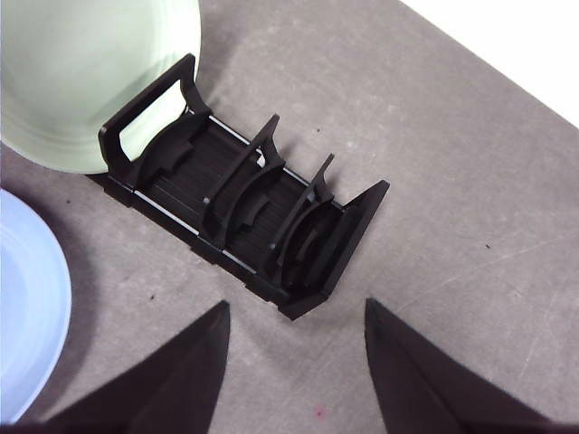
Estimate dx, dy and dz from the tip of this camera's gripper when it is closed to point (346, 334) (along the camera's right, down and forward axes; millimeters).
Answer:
(43, 73, 231)

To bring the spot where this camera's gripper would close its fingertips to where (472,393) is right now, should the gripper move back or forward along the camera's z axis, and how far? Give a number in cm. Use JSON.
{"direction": "back", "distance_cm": 5.0}

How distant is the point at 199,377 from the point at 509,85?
0.631 meters

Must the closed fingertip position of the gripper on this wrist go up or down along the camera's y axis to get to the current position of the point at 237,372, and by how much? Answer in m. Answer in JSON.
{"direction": "down", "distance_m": 0.090}

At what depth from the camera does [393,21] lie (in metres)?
0.558

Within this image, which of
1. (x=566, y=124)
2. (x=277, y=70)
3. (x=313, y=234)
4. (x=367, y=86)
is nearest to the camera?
(x=313, y=234)

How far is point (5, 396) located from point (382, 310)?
26.2cm

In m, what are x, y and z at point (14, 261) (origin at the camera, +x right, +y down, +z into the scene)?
(-0.196, 0.032, 0.285)

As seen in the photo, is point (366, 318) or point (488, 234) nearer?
point (366, 318)

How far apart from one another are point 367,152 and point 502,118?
228mm

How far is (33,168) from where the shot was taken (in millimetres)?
327

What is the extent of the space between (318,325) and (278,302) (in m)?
0.042

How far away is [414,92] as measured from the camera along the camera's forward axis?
513 mm

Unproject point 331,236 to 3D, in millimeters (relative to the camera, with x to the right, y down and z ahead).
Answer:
(30, 18, 350)

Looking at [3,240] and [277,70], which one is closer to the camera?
[3,240]

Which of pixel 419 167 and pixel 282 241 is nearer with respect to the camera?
pixel 282 241

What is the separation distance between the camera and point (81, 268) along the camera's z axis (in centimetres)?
30.8

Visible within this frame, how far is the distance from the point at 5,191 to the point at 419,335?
33.5 centimetres

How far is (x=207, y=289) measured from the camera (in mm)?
331

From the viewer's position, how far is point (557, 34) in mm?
529

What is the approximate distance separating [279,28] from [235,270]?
305 millimetres

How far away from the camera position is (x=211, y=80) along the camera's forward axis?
419mm

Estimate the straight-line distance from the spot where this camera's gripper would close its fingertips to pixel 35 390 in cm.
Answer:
21.8

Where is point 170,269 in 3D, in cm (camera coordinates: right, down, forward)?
(-10.1, 4.4, 32.8)

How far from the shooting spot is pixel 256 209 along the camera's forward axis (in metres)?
0.360

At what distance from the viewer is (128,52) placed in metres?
0.338

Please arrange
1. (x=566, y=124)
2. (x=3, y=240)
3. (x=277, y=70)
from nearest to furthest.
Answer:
(x=3, y=240) < (x=277, y=70) < (x=566, y=124)
